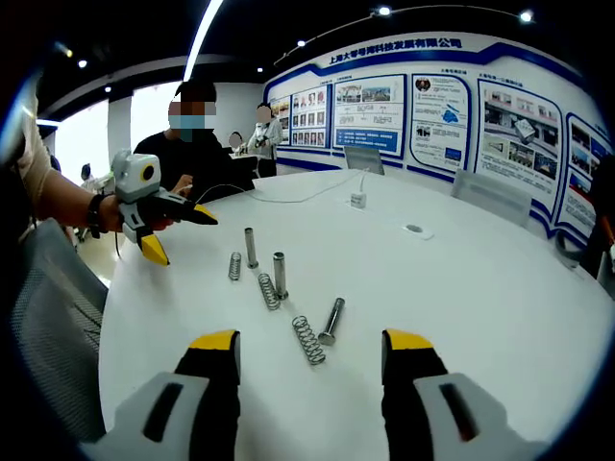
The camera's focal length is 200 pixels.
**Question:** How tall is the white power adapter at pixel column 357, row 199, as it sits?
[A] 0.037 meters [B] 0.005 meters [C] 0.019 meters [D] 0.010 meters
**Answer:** [A]

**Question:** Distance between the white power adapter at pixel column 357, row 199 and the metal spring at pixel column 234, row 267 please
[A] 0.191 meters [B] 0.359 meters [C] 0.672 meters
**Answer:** [B]

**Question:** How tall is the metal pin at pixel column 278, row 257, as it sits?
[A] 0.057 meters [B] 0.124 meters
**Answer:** [A]

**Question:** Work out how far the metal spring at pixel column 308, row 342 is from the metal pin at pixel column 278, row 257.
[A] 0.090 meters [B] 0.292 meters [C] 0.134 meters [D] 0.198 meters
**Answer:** [A]

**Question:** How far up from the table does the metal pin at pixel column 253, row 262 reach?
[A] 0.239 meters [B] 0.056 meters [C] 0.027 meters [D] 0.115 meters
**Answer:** [B]

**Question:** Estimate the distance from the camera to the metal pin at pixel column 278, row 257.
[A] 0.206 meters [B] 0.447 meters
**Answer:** [A]

